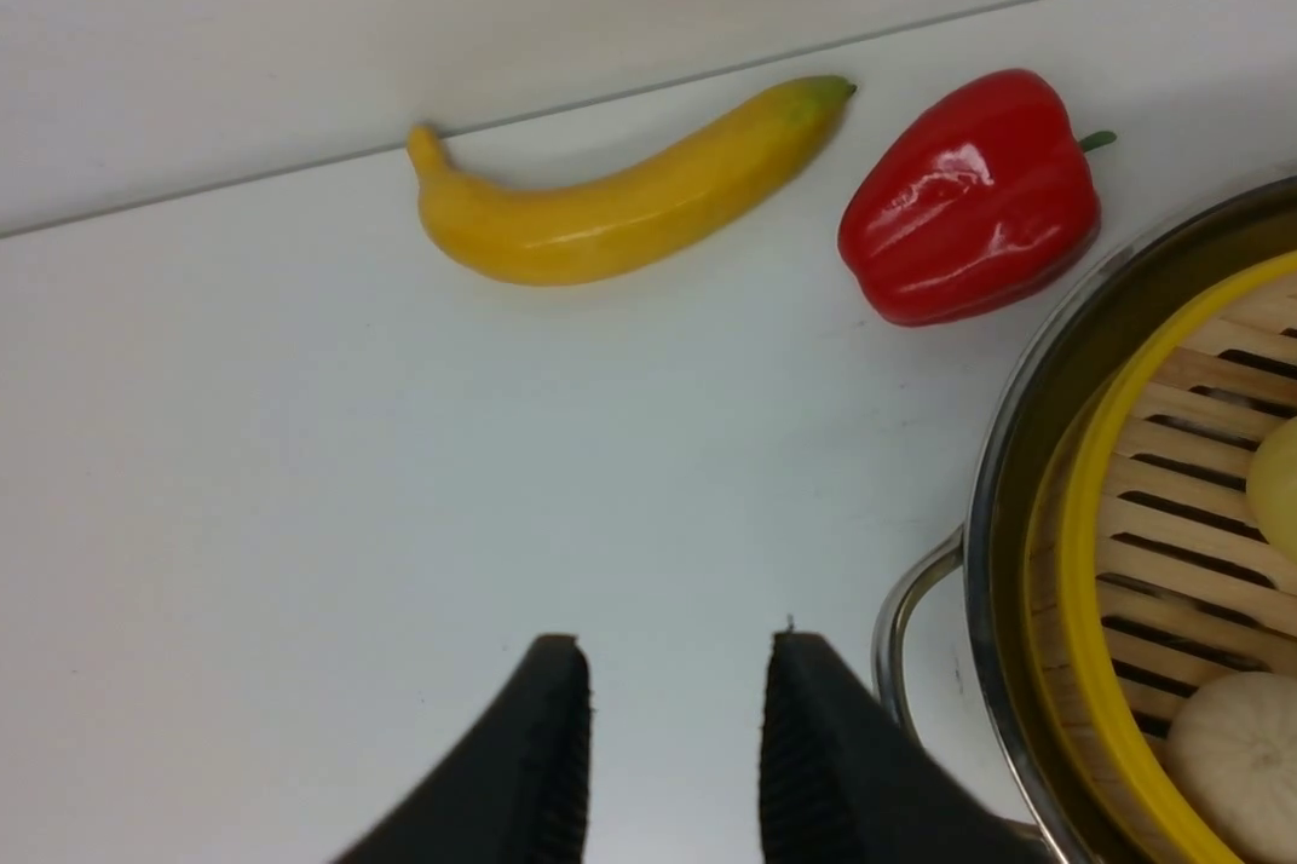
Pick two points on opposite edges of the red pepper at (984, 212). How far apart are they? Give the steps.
Actual span ≈ 7.4 cm
Edge pixels: (904, 132), (1052, 280)
Span in pixels = √((1052 - 904)² + (280 - 132)²) = 209 px
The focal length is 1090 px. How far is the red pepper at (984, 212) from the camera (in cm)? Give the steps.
Distance = focal length × actual span / span in pixels = 1090 × 7.4 / 209 = 38.6 cm
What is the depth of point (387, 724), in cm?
42.0
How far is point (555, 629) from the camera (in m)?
0.42
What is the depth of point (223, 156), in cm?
48.1
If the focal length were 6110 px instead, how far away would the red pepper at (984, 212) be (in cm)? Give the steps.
Distance = focal length × actual span / span in pixels = 6110 × 7.4 / 209 = 216.3 cm
